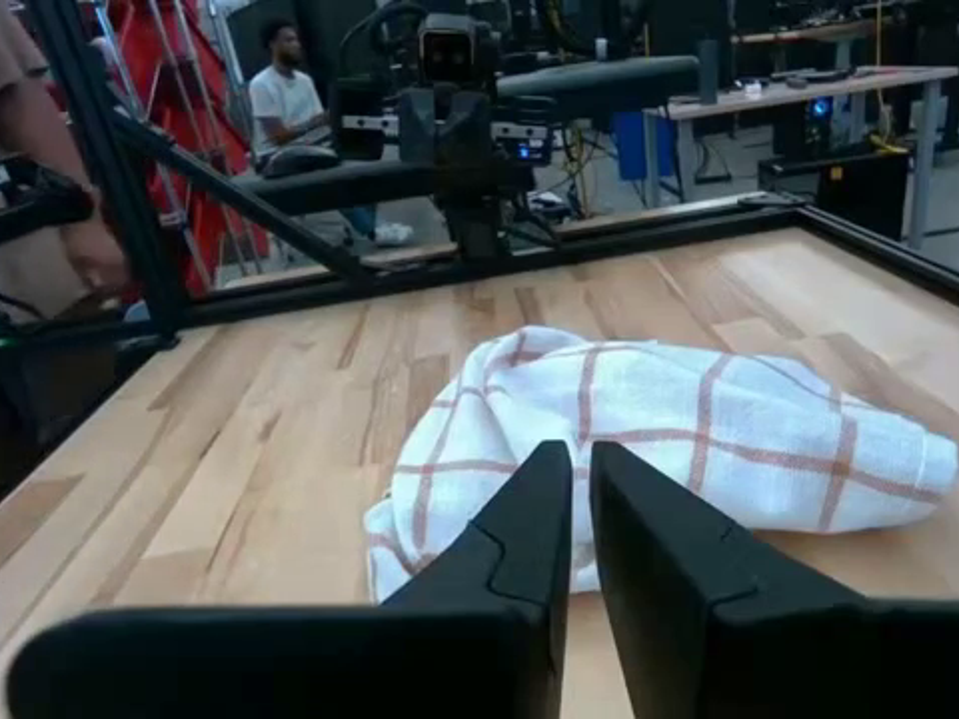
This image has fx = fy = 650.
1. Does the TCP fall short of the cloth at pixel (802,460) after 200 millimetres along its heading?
no
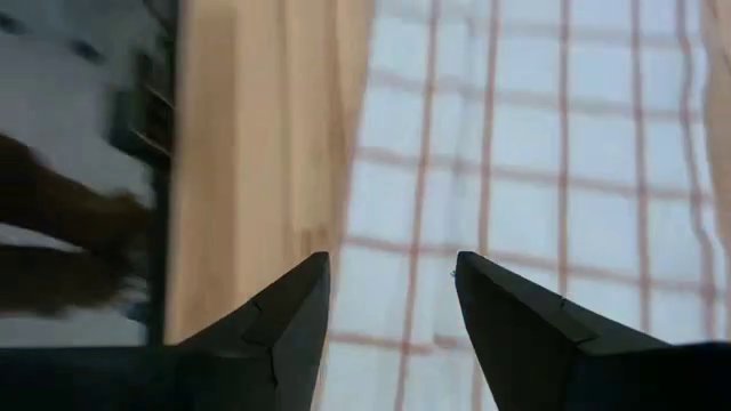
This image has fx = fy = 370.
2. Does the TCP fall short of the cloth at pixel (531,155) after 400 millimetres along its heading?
no
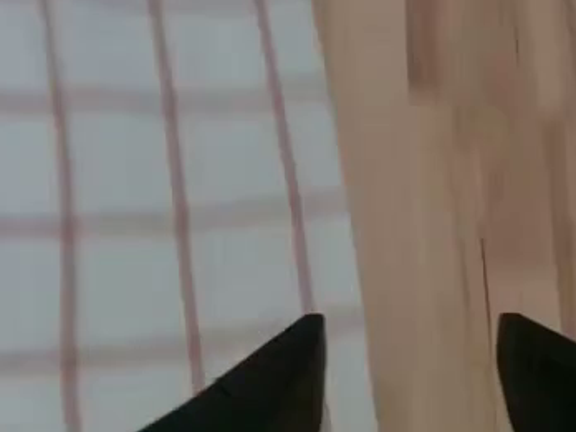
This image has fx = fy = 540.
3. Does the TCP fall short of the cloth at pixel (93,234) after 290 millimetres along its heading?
no
